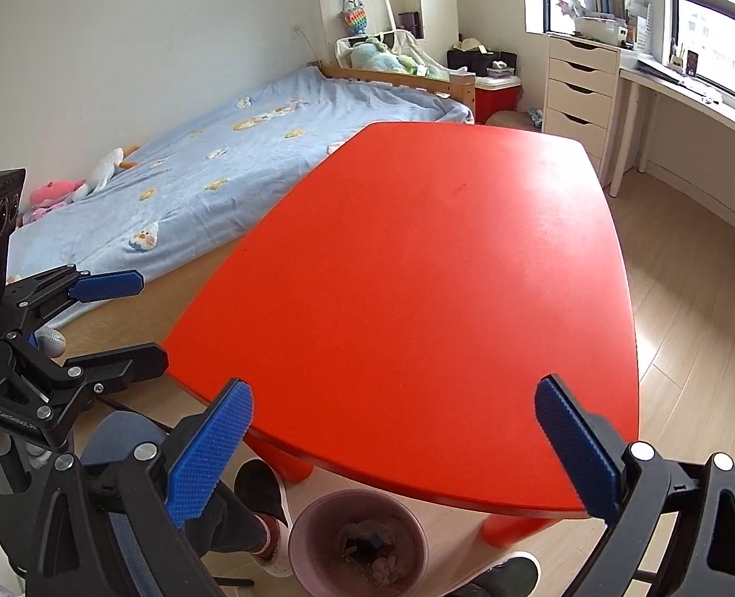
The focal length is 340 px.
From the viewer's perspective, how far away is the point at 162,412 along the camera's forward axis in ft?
2.70

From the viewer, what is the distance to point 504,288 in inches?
13.50

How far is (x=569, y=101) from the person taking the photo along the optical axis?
1.07 meters

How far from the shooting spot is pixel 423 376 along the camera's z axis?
29.1cm

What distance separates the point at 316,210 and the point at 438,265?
22.2 centimetres

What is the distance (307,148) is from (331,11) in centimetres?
115.0

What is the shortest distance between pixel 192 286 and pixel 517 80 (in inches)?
82.70

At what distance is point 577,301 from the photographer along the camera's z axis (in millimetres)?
313

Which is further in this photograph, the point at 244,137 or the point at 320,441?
the point at 244,137

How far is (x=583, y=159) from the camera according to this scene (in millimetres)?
520

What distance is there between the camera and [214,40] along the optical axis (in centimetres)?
120.3

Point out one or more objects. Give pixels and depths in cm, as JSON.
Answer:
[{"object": "red table", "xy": [436, 281], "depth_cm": 36.6}, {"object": "blue cover", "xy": [215, 186], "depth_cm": 72.1}, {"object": "pink ribbed waste bin", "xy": [358, 548], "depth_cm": 53.4}]

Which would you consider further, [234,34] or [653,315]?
[234,34]

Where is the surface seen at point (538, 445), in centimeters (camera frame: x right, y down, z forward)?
(13.2, 11.9, 22.7)

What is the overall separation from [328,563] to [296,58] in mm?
2082

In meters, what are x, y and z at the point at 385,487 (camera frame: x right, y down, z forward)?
(0.012, 0.155, 0.248)

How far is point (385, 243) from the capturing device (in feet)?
1.39

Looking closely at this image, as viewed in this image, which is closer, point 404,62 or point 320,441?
point 320,441
